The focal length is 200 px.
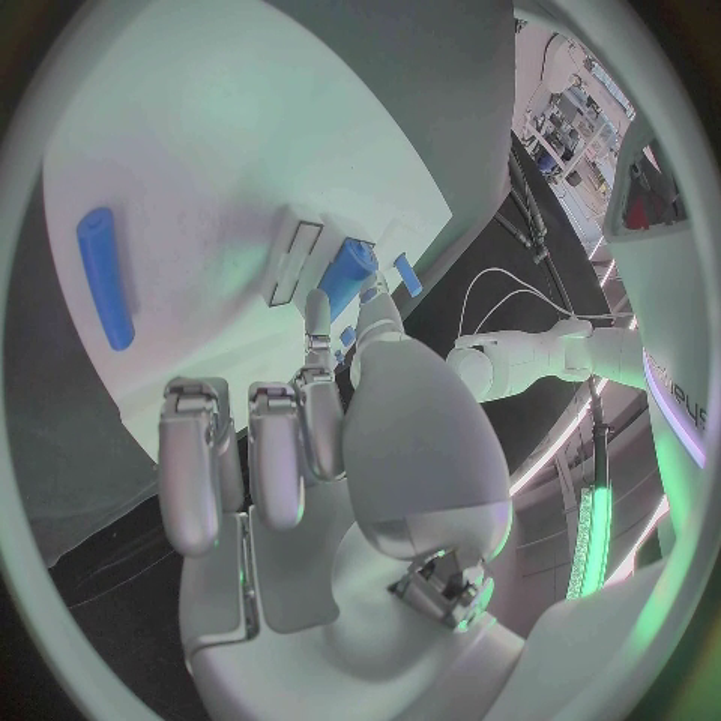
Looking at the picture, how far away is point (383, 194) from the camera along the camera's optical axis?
0.14 m

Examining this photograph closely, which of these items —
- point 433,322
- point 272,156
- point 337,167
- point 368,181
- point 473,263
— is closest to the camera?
point 272,156

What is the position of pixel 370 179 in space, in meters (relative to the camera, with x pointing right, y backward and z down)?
(0.012, -0.120, -0.101)

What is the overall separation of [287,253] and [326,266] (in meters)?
0.04

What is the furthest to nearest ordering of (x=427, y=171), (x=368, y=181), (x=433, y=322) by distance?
1. (x=433, y=322)
2. (x=427, y=171)
3. (x=368, y=181)

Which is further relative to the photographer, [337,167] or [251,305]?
[251,305]

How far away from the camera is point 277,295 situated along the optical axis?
0.13 meters

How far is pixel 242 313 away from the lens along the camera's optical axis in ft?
0.44

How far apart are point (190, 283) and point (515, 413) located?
1158mm

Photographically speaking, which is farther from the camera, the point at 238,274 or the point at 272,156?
the point at 238,274

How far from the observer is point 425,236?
10.38 inches

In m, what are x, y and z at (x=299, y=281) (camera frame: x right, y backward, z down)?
(-0.038, -0.135, -0.044)

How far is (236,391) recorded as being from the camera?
21.3 cm

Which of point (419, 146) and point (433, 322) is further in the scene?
point (433, 322)

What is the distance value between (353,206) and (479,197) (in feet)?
1.10

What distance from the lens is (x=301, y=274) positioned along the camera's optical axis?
0.429 ft

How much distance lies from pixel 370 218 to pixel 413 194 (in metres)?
0.06

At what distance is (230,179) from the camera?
0.210 feet

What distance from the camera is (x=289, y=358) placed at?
0.832ft

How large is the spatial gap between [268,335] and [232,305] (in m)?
0.06

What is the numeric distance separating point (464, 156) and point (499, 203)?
45.4 cm

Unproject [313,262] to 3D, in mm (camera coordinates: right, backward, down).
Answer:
(-27, -128, -52)

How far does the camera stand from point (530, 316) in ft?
1.77
